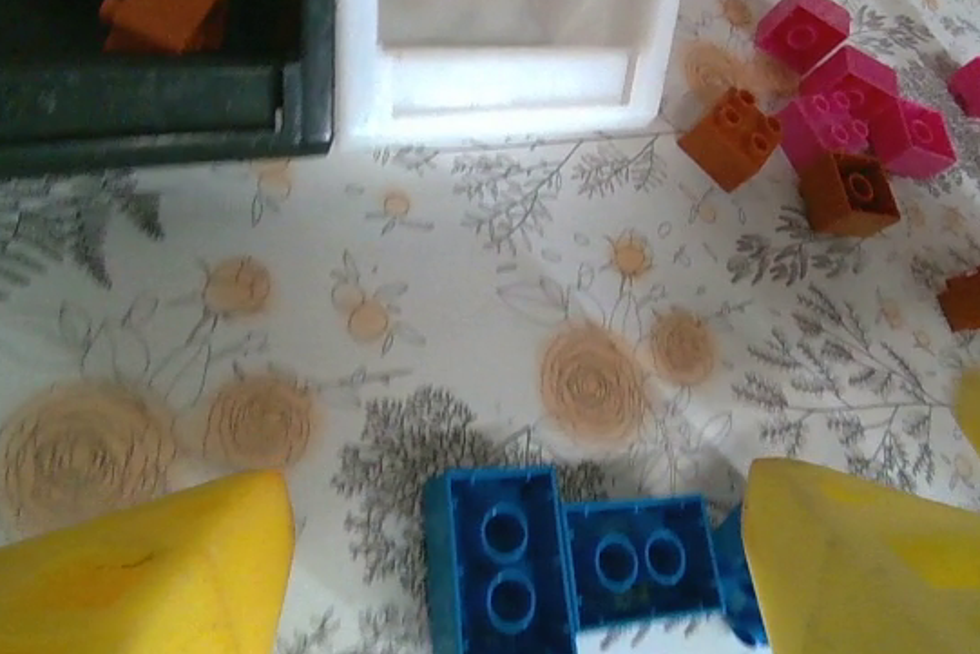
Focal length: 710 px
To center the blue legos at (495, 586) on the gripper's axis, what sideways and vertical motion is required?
0.4 centimetres left and 8.2 centimetres down.
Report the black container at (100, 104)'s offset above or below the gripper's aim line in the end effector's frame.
2.8 centimetres up.
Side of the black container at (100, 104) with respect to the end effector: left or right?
Left.
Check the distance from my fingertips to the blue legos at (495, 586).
Around 9.7 centimetres.
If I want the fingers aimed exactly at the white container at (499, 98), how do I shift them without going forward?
0.4 centimetres left and 1.5 centimetres up.
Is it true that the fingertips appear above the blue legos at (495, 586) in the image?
Yes.
